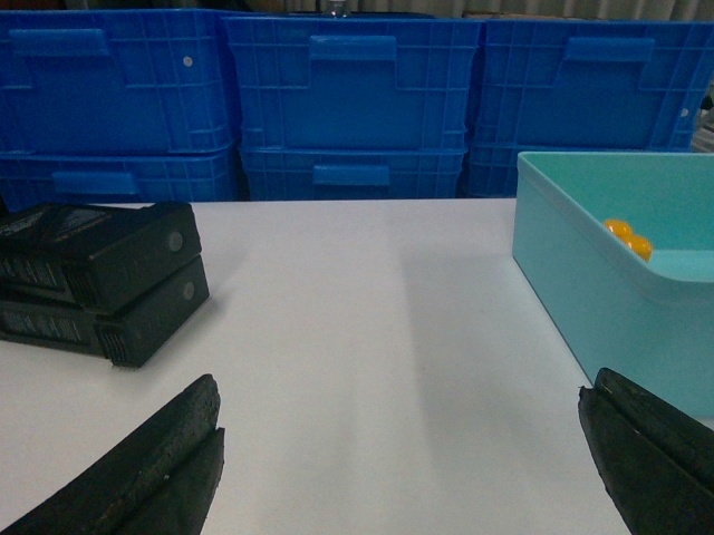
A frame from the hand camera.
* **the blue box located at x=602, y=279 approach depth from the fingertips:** 0.152m
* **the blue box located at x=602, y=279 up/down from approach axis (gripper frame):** down: 0.064m
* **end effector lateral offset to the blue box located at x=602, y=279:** right: 0.130m
